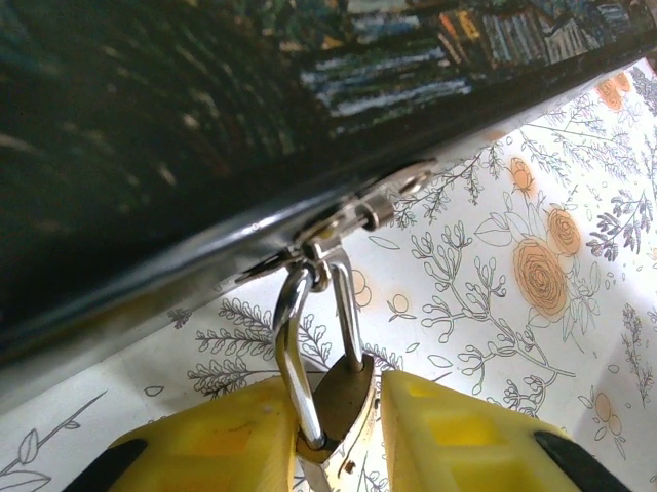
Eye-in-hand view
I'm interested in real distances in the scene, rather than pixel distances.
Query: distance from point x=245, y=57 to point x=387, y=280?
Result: 11.6cm
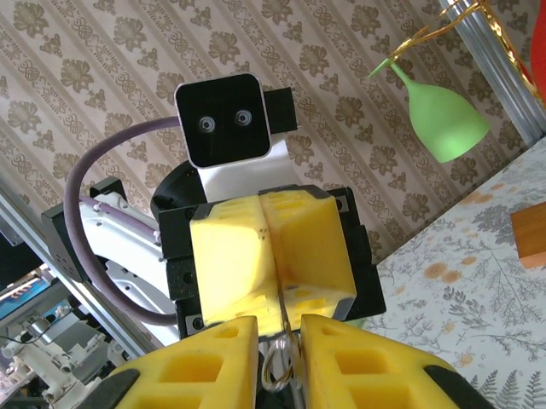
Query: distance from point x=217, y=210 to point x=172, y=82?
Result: 68.2cm
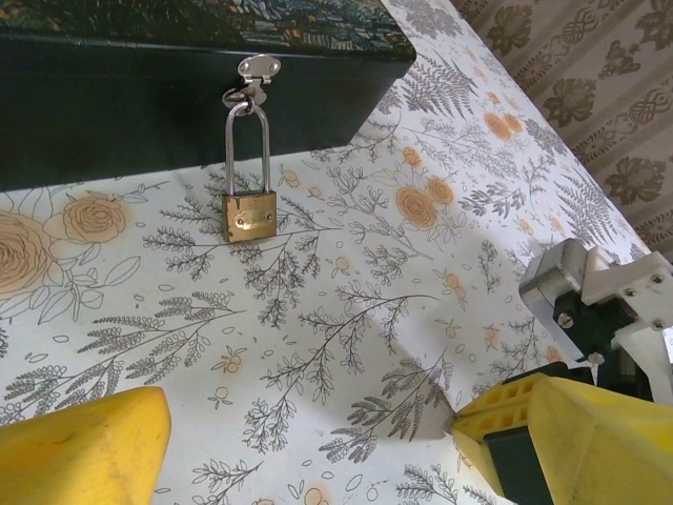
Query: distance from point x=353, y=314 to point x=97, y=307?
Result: 13.5cm
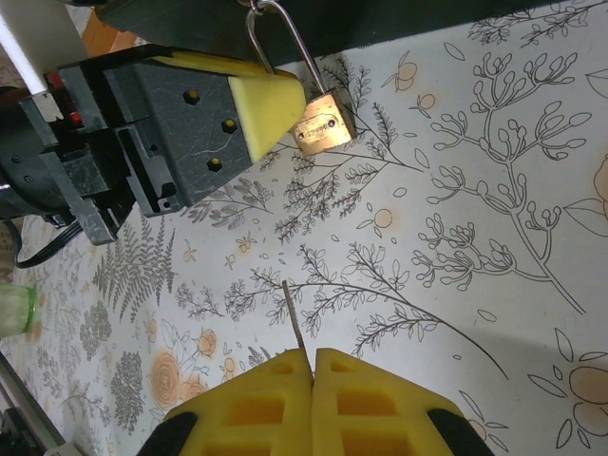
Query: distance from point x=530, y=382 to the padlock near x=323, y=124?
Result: 13.7cm
